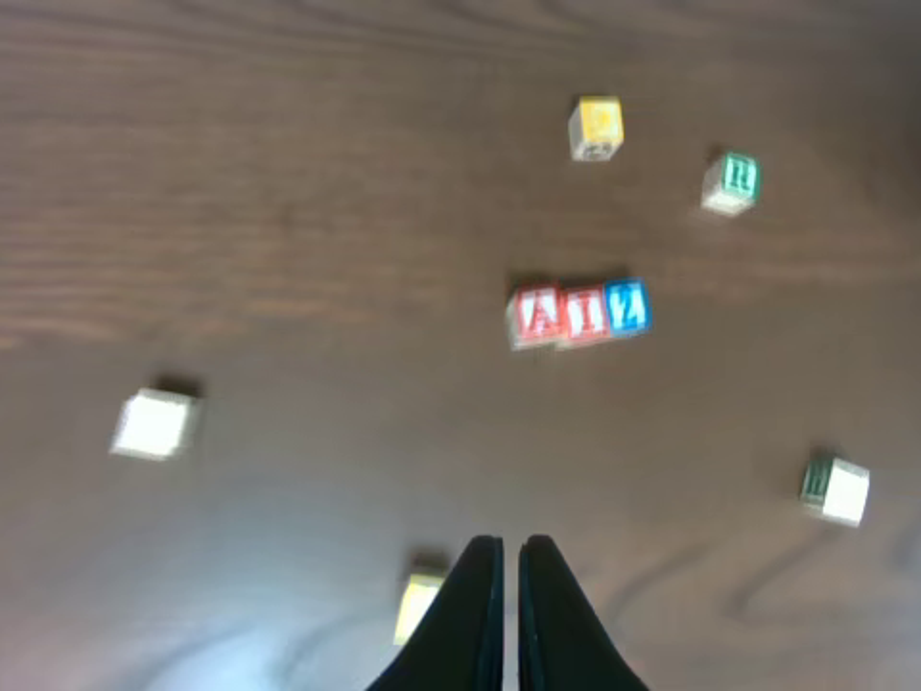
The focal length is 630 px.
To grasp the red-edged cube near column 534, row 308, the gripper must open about 3.5 centimeters.
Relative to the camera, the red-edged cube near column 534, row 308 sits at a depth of 40.7 centimeters.
